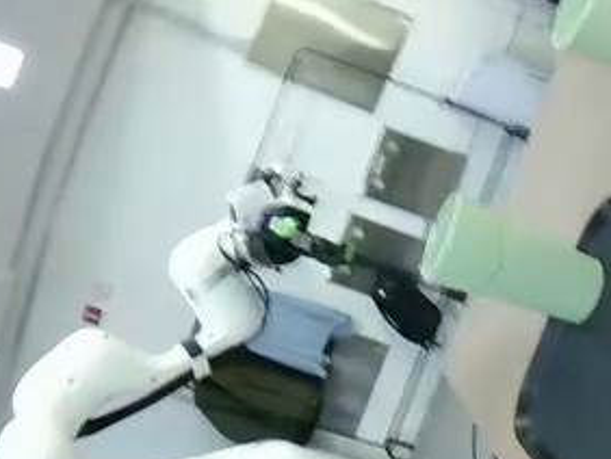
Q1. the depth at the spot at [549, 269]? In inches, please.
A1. 27

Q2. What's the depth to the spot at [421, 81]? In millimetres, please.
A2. 4391

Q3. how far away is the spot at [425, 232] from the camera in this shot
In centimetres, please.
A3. 441

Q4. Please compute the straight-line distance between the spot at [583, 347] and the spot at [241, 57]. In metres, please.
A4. 3.92

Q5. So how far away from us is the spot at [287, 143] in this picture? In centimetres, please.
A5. 440

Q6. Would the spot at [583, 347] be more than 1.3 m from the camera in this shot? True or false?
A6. False.

